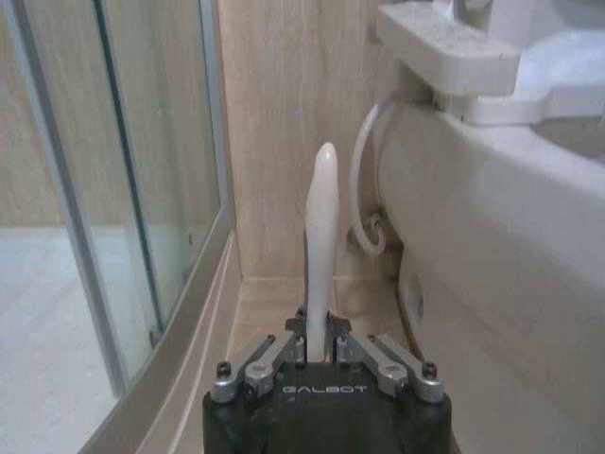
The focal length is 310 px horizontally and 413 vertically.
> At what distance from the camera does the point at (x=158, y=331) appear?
approximately 18.5 inches
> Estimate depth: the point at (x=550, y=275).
approximately 10.2 inches
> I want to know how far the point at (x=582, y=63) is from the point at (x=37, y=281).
approximately 37.9 inches
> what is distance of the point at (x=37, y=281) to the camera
approximately 25.7 inches
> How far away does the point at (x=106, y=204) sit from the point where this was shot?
approximately 15.0 inches
